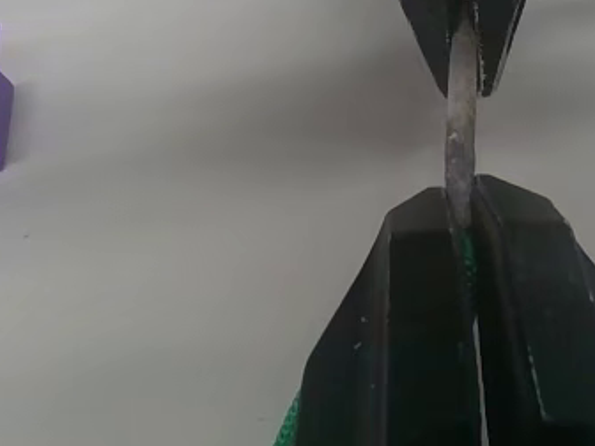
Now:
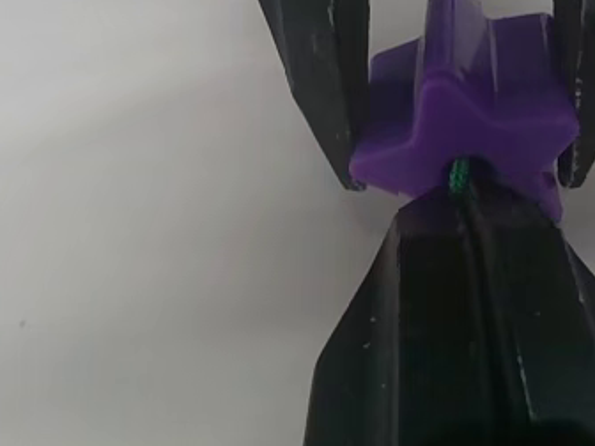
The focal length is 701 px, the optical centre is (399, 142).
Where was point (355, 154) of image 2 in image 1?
moved
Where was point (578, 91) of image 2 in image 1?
moved
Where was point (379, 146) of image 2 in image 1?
moved
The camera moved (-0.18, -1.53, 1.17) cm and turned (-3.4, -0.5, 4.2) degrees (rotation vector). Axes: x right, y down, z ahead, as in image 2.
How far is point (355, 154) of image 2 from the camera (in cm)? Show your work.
In image 1: it moved, so can't triangulate
Depth ≈ 10.1 cm
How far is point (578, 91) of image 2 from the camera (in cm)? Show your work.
In image 1: it moved, so can't triangulate
Depth ≈ 9.6 cm
